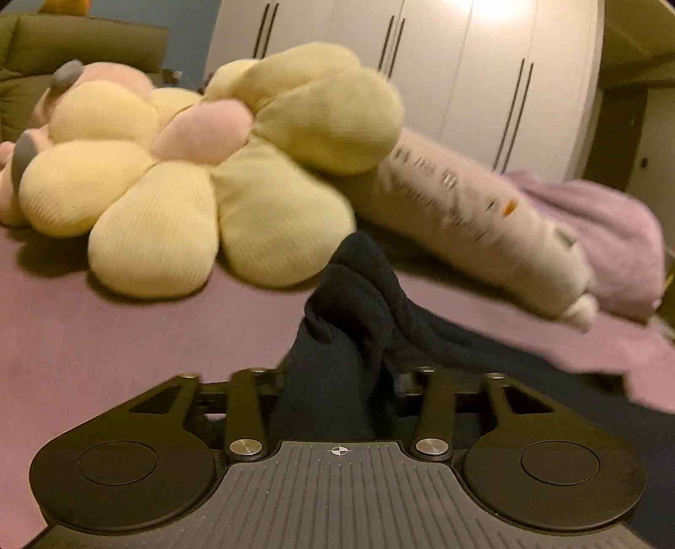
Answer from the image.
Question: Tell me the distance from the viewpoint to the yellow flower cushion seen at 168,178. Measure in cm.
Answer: Approx. 30.3 cm

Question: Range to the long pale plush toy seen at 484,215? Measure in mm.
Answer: Approx. 361 mm

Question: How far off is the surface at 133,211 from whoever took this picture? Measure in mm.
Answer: Approx. 258 mm

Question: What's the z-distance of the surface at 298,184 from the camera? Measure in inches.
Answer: Approx. 13.1 in

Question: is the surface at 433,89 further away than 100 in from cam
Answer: No

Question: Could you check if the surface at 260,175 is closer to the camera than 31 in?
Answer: Yes

